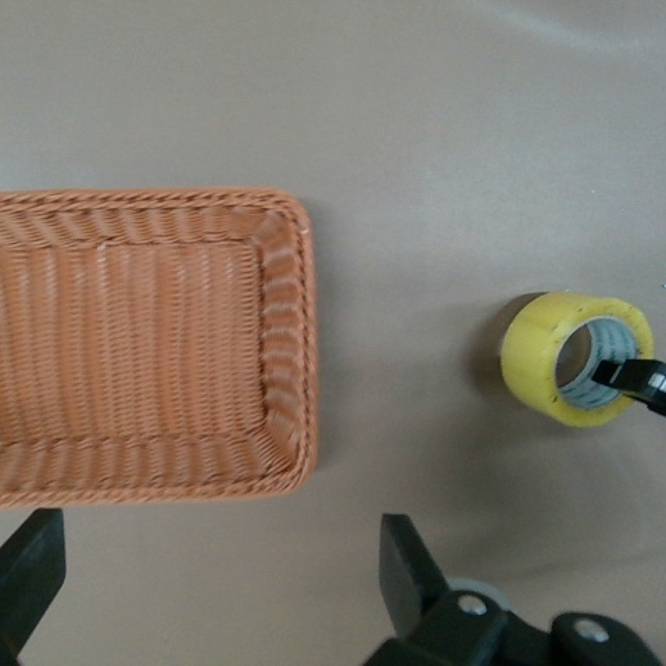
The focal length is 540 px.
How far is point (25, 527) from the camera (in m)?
0.135
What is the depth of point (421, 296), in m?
0.487
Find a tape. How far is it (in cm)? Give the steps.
Pixel: (615, 329)
Edges: (548, 416), (600, 298)
Apparent size = sqrt((600 - 548)^2 + (416 - 298)^2) = 129 px
Real size: about 10.4 cm
Depth = focal length * real size / apparent size = 540 * 10.4 / 129 = 43.5 cm
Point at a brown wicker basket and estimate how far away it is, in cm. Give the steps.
Pixel: (75, 346)
Edges: (80, 190), (92, 502)
Apparent size = sqrt((92 - 80)^2 + (502 - 190)^2) = 312 px
Real size: about 24.7 cm
Depth = focal length * real size / apparent size = 540 * 24.7 / 312 = 42.8 cm
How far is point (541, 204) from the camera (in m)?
0.483
